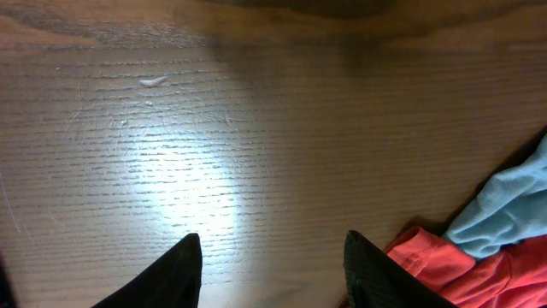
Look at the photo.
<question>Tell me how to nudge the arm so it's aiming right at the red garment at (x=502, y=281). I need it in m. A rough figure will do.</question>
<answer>Move 0.17 m to the right and 0.10 m down.</answer>
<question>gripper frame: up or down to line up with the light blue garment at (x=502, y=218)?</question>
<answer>In the gripper's frame, the vertical direction toward the light blue garment at (x=502, y=218) is down.</answer>
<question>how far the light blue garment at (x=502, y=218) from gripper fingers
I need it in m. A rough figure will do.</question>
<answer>The fingertips are 0.19 m from the light blue garment at (x=502, y=218).</answer>
